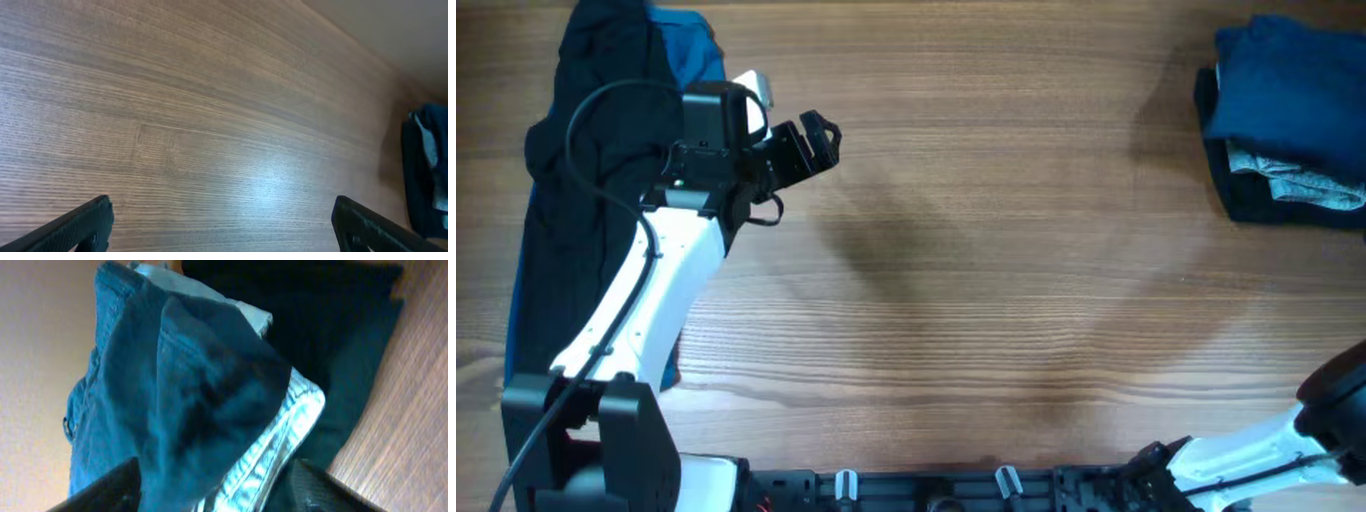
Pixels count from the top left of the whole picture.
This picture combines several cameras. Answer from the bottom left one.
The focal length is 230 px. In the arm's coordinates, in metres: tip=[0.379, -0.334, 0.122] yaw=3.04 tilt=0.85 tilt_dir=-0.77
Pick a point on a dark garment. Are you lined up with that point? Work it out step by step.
Dark garment: at (342, 351)
Spot straight below the gripper: (318, 435)
Gap right in the picture ≈ 0.021 m
Gap up in the picture ≈ 0.064 m
Picture right, in the arm's axes = (cos(yaw), sin(yaw)) = (cos(3.04), sin(3.04)) = (-0.995, 0.101)
Picture up, in the arm's axes = (-sin(yaw), cos(yaw)) = (-0.101, -0.995)
Move = gap right * picture right + gap up * picture up = 0.021 * (-0.995, 0.101) + 0.064 * (-0.101, -0.995) = (-0.027, -0.062) m
Target = tip + move = (0.379, -0.334) + (-0.027, -0.062) = (0.352, -0.396) m
Length of the move = sqrt((-0.027)^2 + (-0.062)^2) = 0.068 m
Lined up (within 0.02 m)? 0.068 >= 0.02, so no
